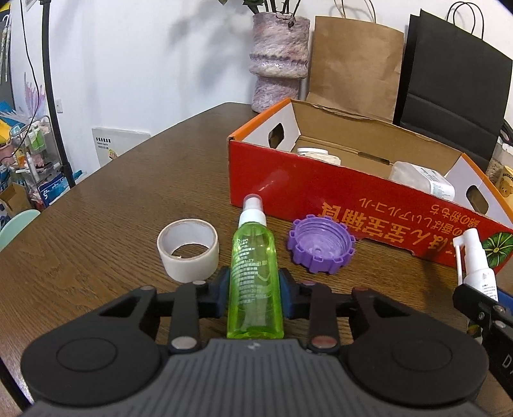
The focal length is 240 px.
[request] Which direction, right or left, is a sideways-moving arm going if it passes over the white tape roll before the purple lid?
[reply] Right
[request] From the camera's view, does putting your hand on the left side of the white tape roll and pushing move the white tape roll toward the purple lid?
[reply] Yes
